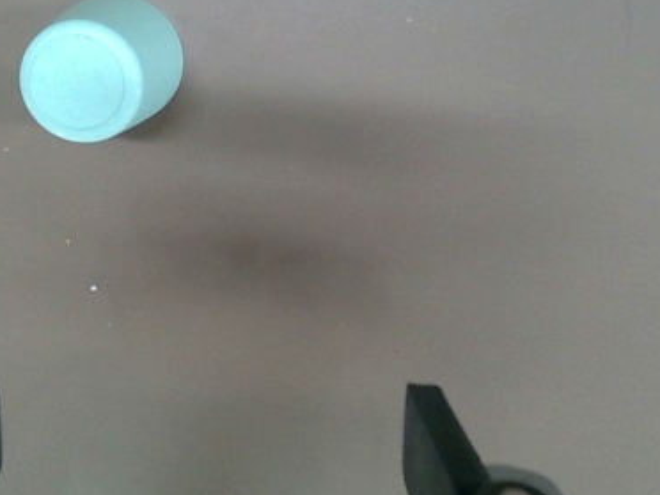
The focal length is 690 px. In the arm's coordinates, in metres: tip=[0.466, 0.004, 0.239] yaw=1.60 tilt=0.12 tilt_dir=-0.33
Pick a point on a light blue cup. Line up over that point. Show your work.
Light blue cup: pixel (102, 68)
Where the gripper would land: (249, 157)
Offset right in the picture ≈ -0.061 m
Offset up in the picture ≈ 0.063 m
Picture right, in the arm's axes = (cos(yaw), sin(yaw)) = (cos(1.60), sin(1.60)) = (-0.029, 1.000)
Picture up, in the arm's axes = (-sin(yaw), cos(yaw)) = (-1.000, -0.029)
Move = offset right × picture right + offset up × picture up = -0.061 × (-0.029, 1.000) + 0.063 × (-1.000, -0.029) = (-0.061, -0.063) m
Goal = tip + move = (0.466, 0.004) + (-0.061, -0.063) = (0.405, -0.059) m
Length of the move = √((-0.061)² + (-0.063)²) = 0.088 m
Lined up already (within 0.02 m)? 0.088 ≥ 0.02, so no
